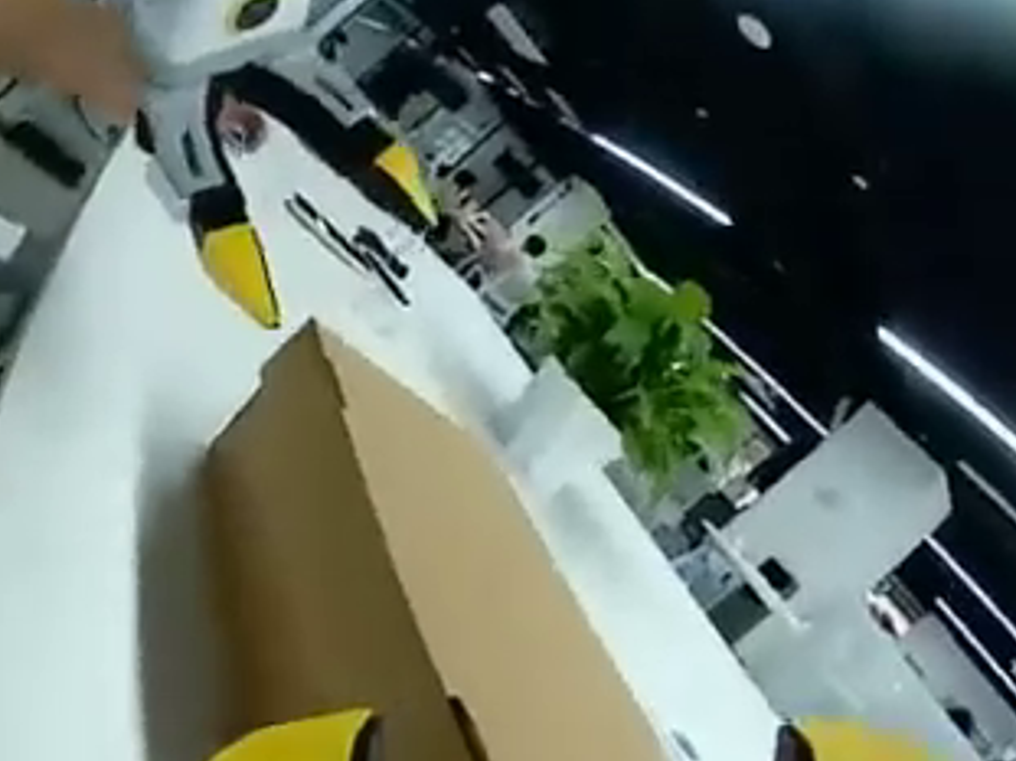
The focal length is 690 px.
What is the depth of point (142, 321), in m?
0.355
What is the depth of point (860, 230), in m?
3.587
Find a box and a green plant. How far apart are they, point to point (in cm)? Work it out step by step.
Box: at (383, 569), depth ≈ 21.1 cm
Green plant: at (628, 334), depth ≈ 83.2 cm
Difference across the image ≈ 21.0 cm
Depth difference = 83.2 - 21.1 = 62.1 cm
Straight-line distance = √(difference across the image² + depth difference²) = √(21.0² + 62.1²) = 65.6 cm
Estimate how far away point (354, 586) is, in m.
0.216
